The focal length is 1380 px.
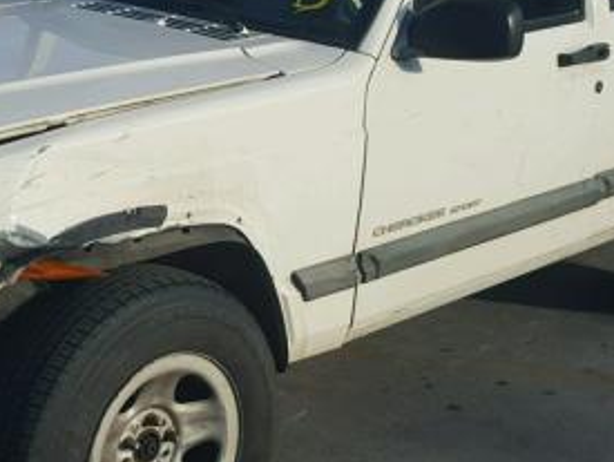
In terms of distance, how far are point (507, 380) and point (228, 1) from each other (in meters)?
1.80

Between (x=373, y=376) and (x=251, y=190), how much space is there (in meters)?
1.66

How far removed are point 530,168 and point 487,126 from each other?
30 centimetres

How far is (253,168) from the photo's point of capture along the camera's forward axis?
3468 millimetres

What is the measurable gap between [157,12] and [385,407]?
5.13 ft

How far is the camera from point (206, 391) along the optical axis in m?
3.46

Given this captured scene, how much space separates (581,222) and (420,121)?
1024 mm

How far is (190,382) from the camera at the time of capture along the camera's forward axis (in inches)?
135

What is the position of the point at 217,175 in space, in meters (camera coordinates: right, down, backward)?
(-0.22, -0.14, -3.37)

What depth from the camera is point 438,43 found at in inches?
150

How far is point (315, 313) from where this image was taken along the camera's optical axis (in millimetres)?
3778

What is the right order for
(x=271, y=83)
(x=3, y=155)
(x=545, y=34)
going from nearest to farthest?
(x=3, y=155) → (x=271, y=83) → (x=545, y=34)

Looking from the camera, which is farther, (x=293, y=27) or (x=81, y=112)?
(x=293, y=27)

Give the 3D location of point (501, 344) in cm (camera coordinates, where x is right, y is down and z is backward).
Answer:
(73, 42, -533)

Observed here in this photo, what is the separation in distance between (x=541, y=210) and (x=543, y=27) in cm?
58

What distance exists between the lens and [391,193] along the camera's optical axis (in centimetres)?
390

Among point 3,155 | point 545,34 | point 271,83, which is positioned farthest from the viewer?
point 545,34

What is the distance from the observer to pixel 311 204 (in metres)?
3.65

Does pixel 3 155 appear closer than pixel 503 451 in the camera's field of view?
Yes

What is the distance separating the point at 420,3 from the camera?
3951 millimetres

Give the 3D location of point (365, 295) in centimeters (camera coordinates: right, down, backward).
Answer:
(16, 18, -391)

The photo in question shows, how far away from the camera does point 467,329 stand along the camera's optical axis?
18.0ft
